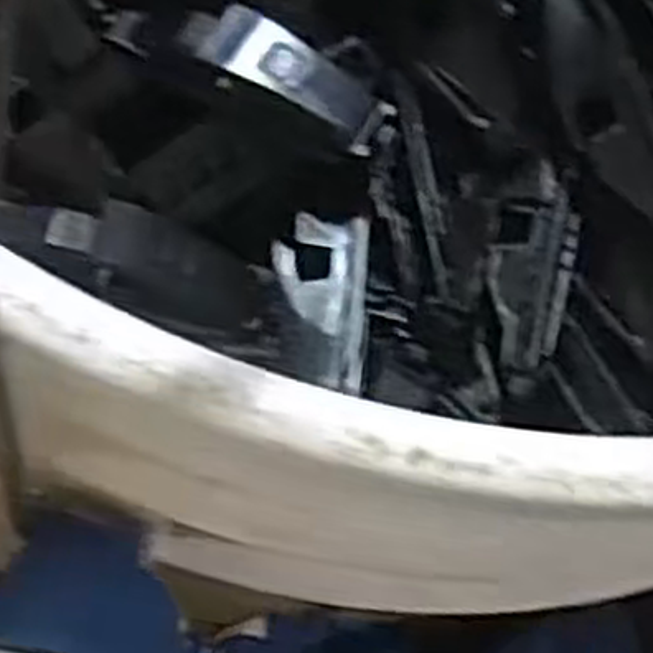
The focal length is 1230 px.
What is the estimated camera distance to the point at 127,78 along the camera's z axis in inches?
12.00

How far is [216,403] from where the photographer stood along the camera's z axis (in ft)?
0.41

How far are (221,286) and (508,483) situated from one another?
6.79 inches

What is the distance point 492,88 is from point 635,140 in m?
0.04

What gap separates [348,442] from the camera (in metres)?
0.13

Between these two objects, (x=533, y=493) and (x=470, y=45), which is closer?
(x=533, y=493)

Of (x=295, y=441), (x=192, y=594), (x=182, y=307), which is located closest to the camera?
(x=295, y=441)

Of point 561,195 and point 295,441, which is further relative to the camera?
point 561,195

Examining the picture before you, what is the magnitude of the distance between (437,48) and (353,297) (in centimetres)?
7.3

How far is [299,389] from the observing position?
0.13 m

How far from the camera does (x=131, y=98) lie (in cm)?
30.6

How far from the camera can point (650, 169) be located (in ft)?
0.99

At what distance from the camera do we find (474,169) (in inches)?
12.50

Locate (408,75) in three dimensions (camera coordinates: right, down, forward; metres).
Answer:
(0.021, -0.065, 0.312)

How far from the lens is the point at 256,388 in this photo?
4.96 inches

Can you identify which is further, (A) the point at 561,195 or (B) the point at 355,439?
(A) the point at 561,195

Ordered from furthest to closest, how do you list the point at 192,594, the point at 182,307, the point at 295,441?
the point at 182,307 → the point at 192,594 → the point at 295,441

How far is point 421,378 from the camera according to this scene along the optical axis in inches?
11.85

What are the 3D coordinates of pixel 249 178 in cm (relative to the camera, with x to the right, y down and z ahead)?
(-1.9, -3.7, 30.6)

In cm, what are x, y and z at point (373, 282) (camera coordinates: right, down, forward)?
(1.2, -1.1, 31.0)

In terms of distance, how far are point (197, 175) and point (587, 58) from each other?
0.10 meters

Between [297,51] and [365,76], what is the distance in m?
0.03

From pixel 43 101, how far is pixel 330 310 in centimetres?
9.4
